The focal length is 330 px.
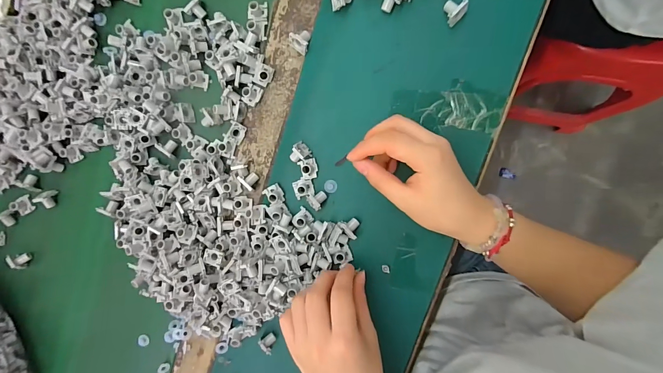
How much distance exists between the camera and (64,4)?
35.4 centimetres

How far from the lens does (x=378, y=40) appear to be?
0.32 metres

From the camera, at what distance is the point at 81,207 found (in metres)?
0.39

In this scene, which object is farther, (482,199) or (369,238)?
(369,238)

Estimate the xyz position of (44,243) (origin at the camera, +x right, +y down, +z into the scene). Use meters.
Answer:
(-0.359, 0.071, 0.409)

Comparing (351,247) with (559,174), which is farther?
(559,174)

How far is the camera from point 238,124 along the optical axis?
343 mm

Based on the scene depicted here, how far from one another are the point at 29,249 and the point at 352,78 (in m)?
0.45

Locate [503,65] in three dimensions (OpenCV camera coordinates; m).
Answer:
(0.164, -0.116, 0.312)

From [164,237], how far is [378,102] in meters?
0.27

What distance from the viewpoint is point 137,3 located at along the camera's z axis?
0.36 m

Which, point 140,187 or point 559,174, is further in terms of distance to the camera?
point 559,174

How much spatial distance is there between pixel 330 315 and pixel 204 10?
33.0cm

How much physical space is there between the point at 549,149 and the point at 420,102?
88.9cm

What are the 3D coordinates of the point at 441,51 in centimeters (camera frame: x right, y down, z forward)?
(10.8, -13.2, 31.9)

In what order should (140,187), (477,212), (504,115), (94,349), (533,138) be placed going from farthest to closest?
1. (533,138)
2. (94,349)
3. (140,187)
4. (504,115)
5. (477,212)

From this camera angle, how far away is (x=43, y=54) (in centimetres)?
36.7

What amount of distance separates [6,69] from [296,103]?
1.073 ft

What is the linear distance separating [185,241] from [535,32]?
16.01 inches

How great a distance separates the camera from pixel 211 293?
347 millimetres

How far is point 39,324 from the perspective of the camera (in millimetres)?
424

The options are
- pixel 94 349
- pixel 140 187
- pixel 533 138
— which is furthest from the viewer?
pixel 533 138

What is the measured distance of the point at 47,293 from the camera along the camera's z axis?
417mm
